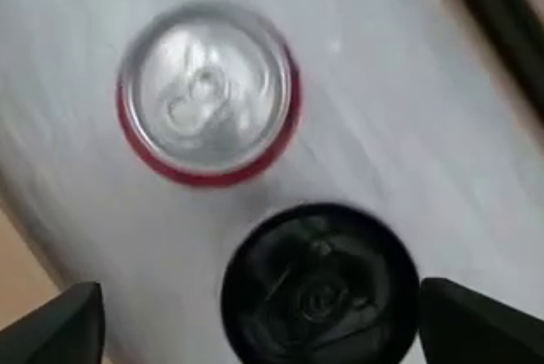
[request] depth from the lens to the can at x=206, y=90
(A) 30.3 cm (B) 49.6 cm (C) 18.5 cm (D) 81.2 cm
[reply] C
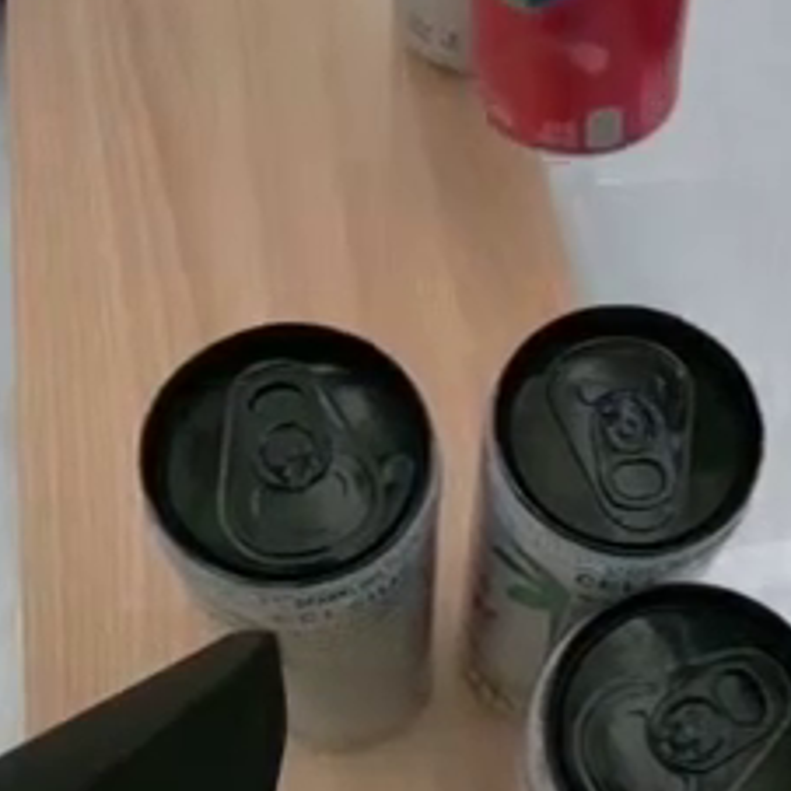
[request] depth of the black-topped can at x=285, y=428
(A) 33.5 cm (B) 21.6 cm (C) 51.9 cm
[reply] B
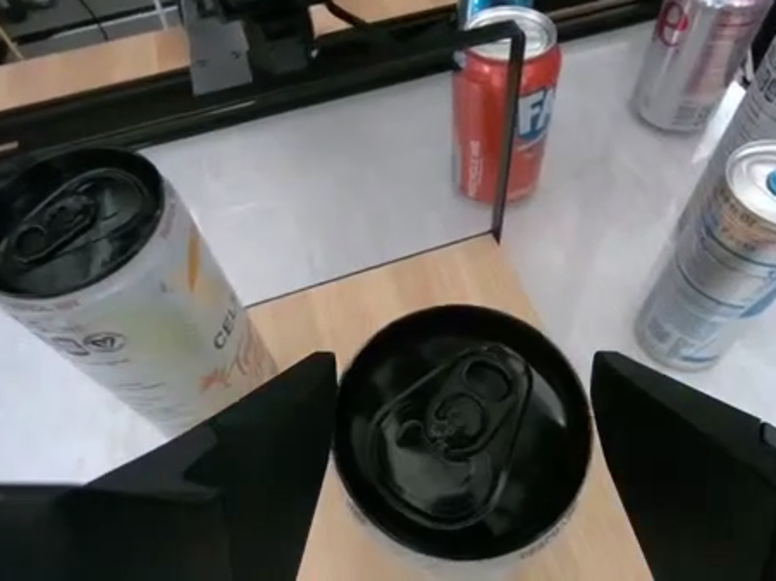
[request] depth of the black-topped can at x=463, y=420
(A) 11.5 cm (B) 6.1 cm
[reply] A
